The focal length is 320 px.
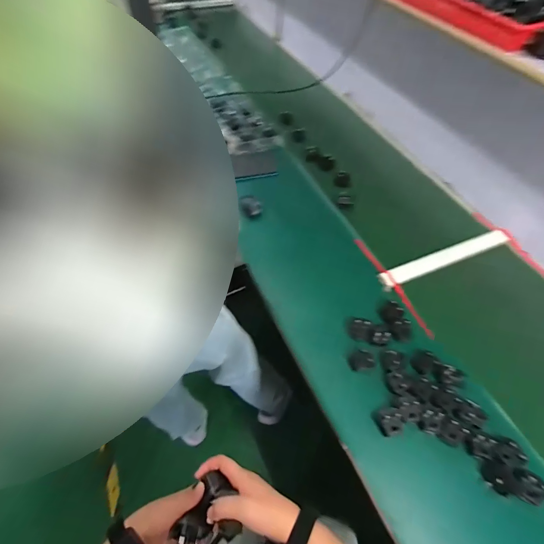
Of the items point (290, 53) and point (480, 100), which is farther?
point (290, 53)

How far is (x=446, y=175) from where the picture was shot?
140.1 cm

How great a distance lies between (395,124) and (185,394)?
1490 mm

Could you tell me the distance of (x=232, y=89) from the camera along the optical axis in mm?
1439

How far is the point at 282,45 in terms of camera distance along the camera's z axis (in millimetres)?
1763

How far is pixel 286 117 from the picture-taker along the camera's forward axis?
1.356 metres

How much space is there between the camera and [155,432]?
1337 mm

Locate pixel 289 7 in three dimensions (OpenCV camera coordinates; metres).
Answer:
(0.091, -1.344, 1.623)

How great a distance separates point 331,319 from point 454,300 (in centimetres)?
69.7

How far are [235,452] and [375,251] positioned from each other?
1.116 m

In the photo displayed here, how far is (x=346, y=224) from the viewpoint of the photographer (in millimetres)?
963

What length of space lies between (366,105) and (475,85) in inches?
16.80

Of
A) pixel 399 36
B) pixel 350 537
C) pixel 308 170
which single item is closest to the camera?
pixel 350 537

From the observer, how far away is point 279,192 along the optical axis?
1075 millimetres

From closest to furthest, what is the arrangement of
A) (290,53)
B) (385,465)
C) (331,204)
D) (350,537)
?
(350,537) → (385,465) → (331,204) → (290,53)

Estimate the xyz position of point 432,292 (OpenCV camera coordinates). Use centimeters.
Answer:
(68.8, 8.8, 136.9)

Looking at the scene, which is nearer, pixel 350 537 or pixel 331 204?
pixel 350 537

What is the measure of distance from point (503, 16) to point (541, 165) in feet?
2.105

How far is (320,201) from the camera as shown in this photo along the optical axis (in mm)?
1017

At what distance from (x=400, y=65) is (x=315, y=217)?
86.3 cm

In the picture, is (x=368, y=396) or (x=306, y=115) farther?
(x=306, y=115)

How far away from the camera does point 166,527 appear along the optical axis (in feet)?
1.481

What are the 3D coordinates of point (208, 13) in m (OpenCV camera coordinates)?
(-0.409, -1.675, 2.065)
